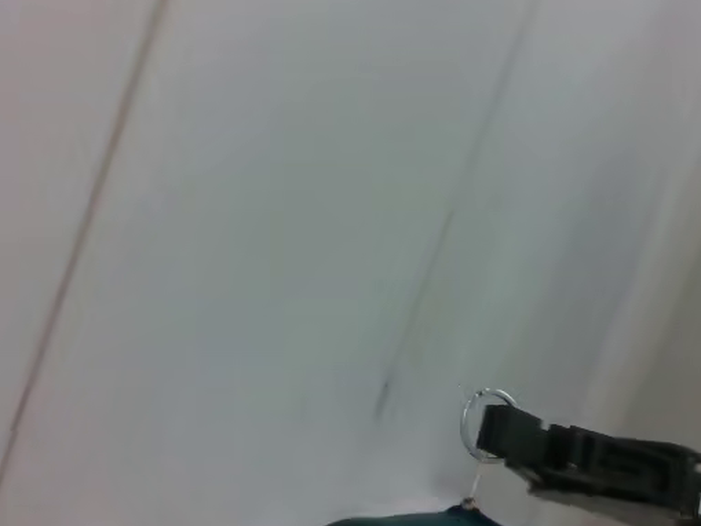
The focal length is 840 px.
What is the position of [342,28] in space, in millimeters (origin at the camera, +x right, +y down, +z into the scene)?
(-5, -140, 505)

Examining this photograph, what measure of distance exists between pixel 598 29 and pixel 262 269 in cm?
44.0

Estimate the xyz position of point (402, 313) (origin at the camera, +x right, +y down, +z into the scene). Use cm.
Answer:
(4.3, 4.1, 68.4)

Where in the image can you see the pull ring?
(481, 419)

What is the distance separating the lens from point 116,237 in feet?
1.397

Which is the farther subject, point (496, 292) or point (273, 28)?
point (496, 292)

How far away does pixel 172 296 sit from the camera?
0.471 metres

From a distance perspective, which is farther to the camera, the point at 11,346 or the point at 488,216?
the point at 488,216

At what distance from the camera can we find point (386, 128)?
1.876 feet

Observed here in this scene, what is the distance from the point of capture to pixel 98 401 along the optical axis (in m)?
0.455

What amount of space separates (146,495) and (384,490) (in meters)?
0.329

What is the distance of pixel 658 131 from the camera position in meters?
1.012

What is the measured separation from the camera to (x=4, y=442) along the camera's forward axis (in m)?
0.416

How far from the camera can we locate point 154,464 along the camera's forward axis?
0.510 m

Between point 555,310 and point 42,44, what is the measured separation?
0.721 m

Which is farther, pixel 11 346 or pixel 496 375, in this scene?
pixel 496 375

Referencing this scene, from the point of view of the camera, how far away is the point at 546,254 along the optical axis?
2.872 ft

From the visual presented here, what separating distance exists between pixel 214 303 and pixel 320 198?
0.099 meters
